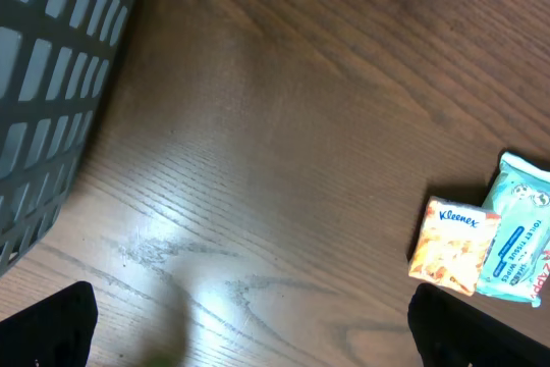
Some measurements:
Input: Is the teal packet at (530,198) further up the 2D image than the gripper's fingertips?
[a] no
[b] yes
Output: [b] yes
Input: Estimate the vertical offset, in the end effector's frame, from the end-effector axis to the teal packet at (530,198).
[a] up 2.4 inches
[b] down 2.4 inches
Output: [b] down 2.4 inches
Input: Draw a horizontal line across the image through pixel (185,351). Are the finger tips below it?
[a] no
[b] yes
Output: [a] no
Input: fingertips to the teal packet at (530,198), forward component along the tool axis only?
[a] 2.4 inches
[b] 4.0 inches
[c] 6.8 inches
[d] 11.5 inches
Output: [c] 6.8 inches
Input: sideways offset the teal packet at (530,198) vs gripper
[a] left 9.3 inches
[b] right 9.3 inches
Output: [b] right 9.3 inches
